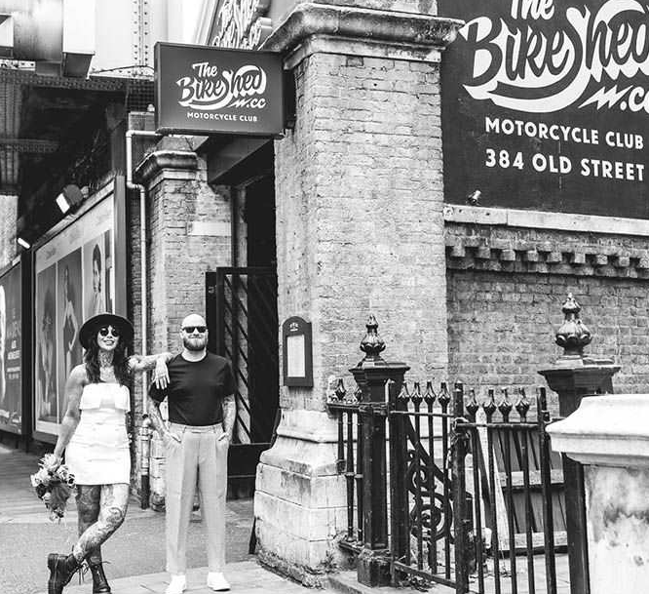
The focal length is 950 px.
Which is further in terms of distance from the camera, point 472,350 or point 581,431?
point 472,350

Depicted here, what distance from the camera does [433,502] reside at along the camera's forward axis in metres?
6.03

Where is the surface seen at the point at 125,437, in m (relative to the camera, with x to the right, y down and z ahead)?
(-1.39, 0.98, 6.62)

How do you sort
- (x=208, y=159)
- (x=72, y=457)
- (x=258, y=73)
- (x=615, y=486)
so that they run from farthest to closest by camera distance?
1. (x=208, y=159)
2. (x=258, y=73)
3. (x=72, y=457)
4. (x=615, y=486)

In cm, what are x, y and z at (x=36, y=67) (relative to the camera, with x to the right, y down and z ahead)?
(-322, -256, 1062)

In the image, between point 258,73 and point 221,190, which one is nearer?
point 258,73

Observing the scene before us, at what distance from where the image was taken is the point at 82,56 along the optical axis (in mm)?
10334

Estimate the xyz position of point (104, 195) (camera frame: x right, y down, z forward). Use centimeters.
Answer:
(-293, -135, 1267)

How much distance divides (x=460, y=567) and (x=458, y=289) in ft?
10.9

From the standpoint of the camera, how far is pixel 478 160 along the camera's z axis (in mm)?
8438

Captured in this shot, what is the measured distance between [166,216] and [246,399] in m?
2.30

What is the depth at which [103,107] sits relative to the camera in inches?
513

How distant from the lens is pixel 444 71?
27.4 ft

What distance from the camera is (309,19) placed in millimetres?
7314

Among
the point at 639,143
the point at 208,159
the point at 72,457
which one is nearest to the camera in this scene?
the point at 72,457

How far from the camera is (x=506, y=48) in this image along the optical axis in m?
8.65

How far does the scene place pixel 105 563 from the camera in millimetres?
7285

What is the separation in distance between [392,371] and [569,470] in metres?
2.01

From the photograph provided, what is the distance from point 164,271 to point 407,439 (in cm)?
508

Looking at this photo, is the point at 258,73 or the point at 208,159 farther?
the point at 208,159

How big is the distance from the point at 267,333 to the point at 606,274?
3.87 meters

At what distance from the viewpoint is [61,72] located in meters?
10.6

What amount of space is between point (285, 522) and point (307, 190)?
258 cm
